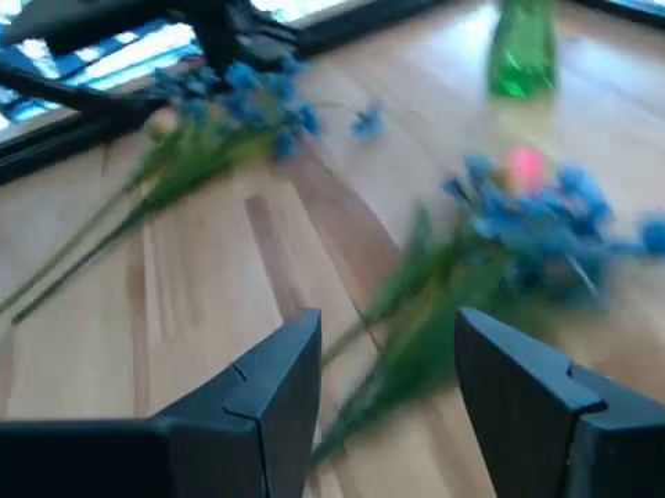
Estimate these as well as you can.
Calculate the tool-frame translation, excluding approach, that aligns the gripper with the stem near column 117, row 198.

left 23.6 centimetres / down 4.9 centimetres

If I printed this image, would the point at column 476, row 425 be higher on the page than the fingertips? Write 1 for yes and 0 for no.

0

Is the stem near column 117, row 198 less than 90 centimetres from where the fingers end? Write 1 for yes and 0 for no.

1

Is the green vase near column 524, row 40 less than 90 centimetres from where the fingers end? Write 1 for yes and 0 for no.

1

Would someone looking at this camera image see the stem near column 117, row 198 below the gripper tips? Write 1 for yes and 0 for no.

0

